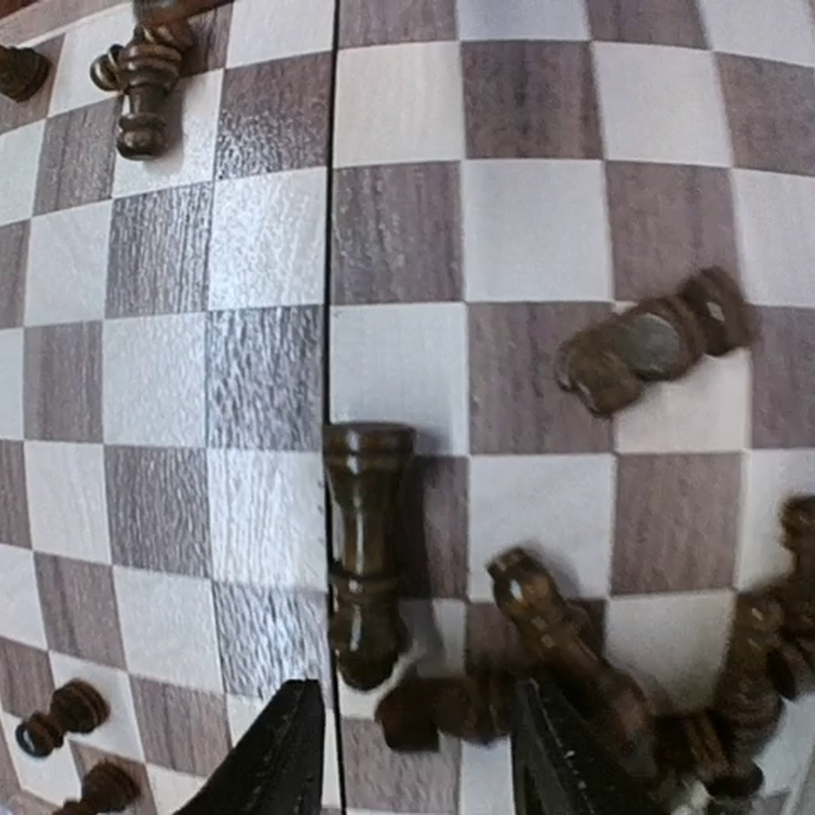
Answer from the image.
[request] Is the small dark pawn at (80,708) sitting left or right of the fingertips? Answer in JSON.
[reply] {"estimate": "left"}
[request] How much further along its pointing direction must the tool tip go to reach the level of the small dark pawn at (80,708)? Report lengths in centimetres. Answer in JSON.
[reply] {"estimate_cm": 1.7}
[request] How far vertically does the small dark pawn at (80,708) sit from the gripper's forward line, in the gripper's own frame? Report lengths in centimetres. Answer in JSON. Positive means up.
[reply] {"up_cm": -3.8}
